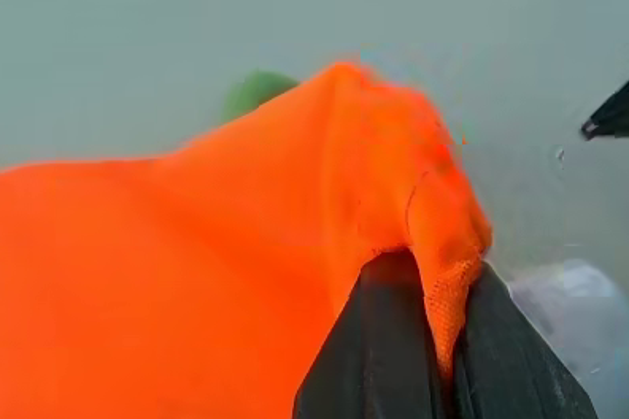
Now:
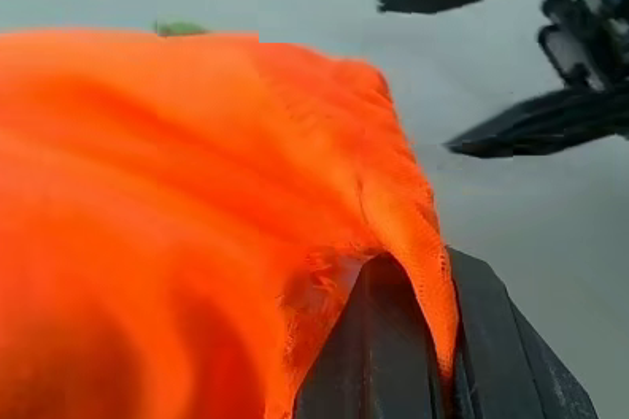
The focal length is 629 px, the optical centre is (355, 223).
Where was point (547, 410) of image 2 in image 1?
on the gripper
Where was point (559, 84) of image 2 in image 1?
out of view
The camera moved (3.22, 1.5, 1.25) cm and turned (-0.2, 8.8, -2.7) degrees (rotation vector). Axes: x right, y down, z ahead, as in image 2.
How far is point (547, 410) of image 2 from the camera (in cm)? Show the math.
Same point in image 1: it moves with the camera, so can't triangulate
Estimated depth ~ 6.4 cm
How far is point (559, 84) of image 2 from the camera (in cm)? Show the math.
Same point in image 1: out of view, so can't triangulate
Estimated depth ~ 33.9 cm
